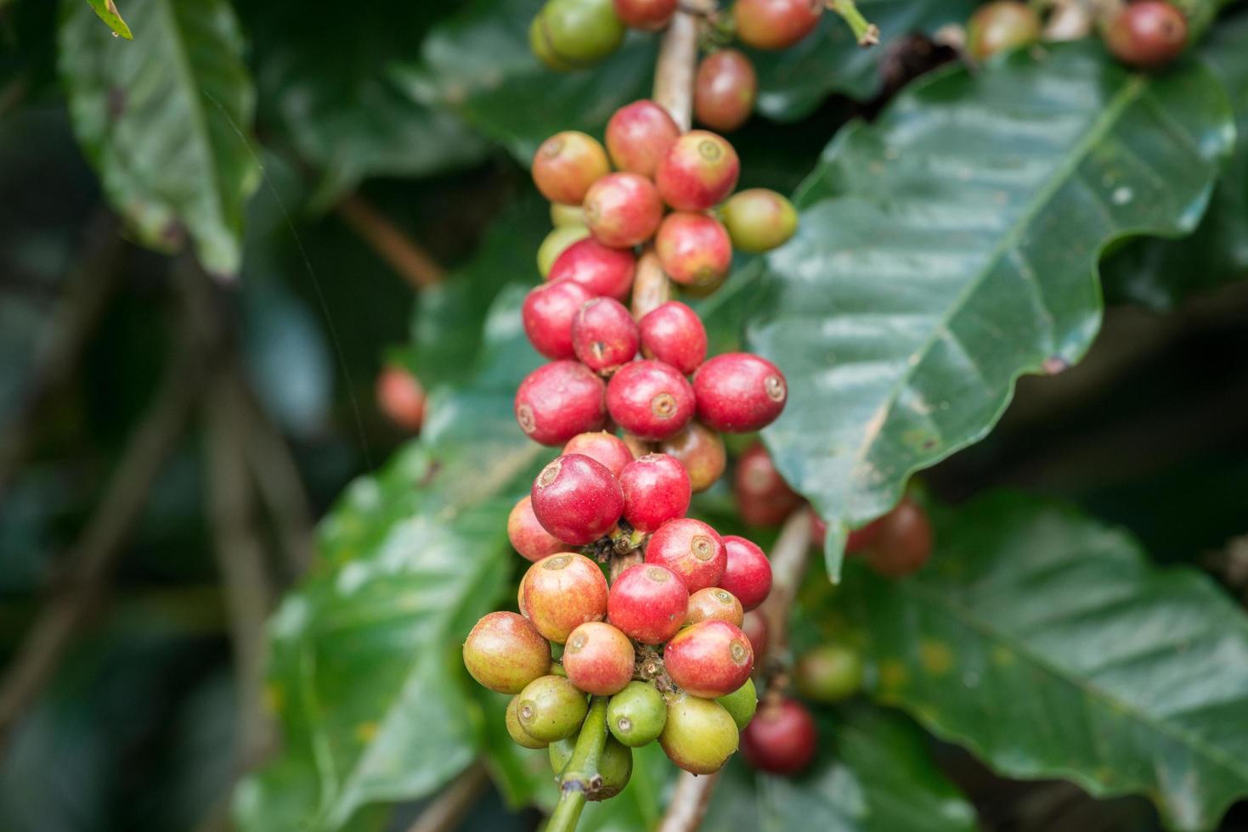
Set the gripper width for the red coffee cherry at 577,499: how wide is it (centimetres)?
1.3cm
How wide must the gripper open to fit around the green unripe coffee cherry at 606,766 (centimetres)?
1.2cm
The coffee cherry at 651,399: how wide (centimetres)?
1.2cm
